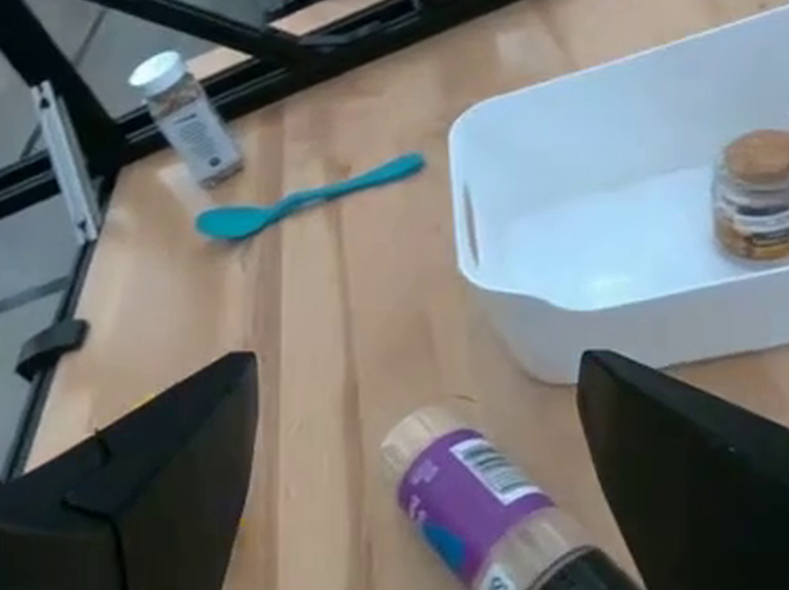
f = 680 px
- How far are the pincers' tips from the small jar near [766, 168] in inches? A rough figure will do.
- About 10 inches
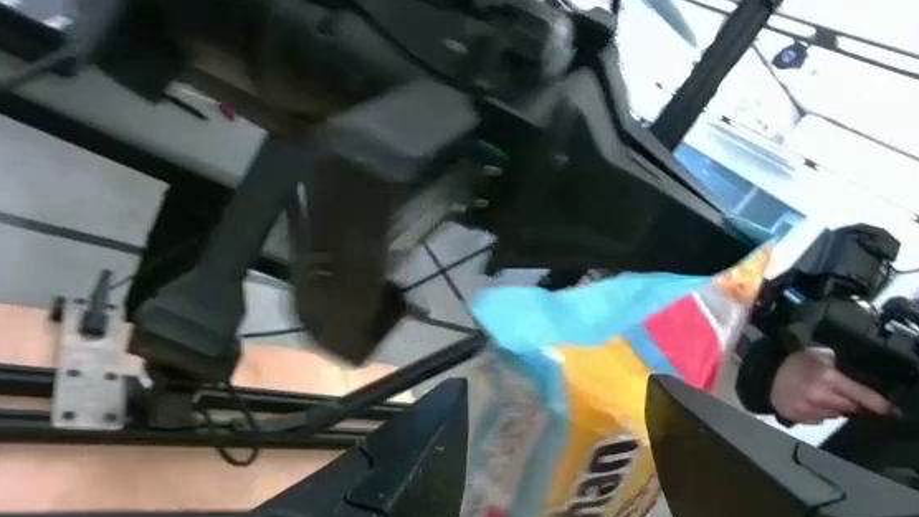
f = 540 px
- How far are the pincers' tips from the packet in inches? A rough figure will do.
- About 1 inch
